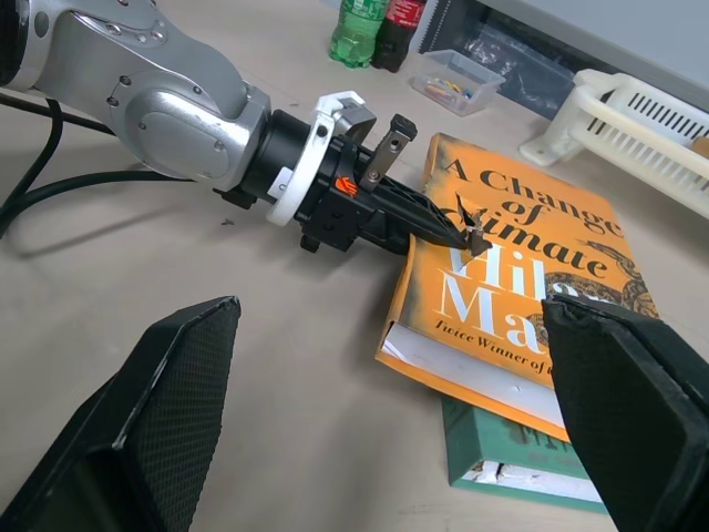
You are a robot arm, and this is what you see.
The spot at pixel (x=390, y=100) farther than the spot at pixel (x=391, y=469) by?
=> 343 millimeters
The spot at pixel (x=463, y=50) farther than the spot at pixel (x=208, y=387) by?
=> 909 millimeters
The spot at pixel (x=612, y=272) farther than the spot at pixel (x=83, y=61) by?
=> 101 millimeters
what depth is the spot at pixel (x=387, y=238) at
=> 255 millimeters
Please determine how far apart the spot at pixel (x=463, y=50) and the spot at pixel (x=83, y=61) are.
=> 975 millimeters
